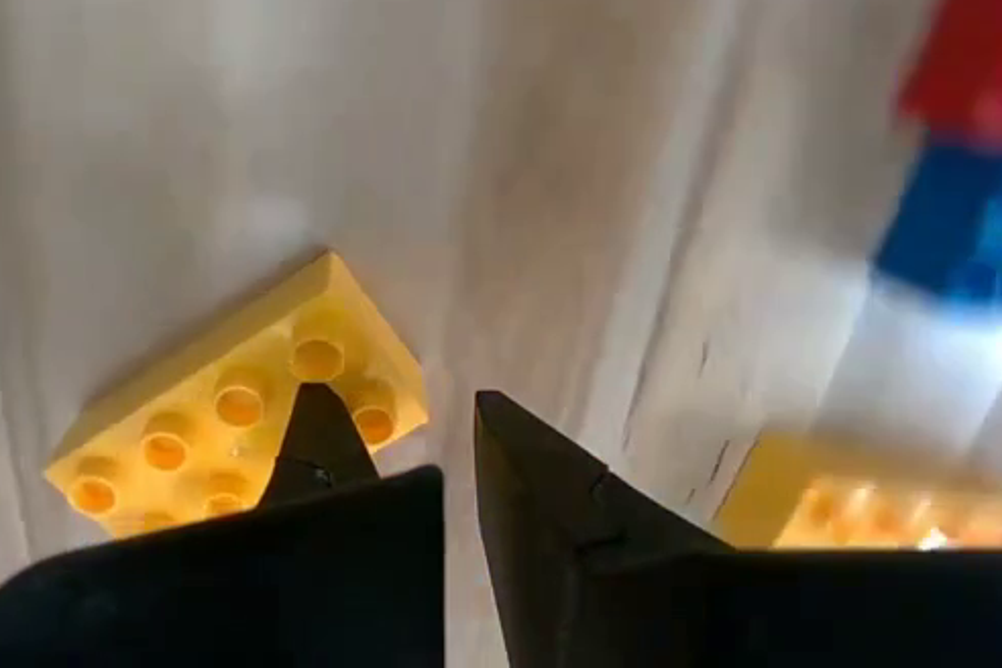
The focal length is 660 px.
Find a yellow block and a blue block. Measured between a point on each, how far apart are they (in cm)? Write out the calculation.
Yellow block: at (168, 451), depth ≈ 12.3 cm
Blue block: at (972, 241), depth ≈ 12.1 cm
Gap in the image plane ≈ 15.5 cm
Depth gap = 12.3 - 12.1 = 0.2 cm
Total distance = √(gap in the image plane² + depth gap²) = √(15.5² + 0.2²) = 15.5 cm
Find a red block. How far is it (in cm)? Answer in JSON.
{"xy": [982, 90], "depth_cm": 10.9}
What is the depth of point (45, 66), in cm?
10.9
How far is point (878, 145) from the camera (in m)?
0.130
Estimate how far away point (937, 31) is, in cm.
11.8
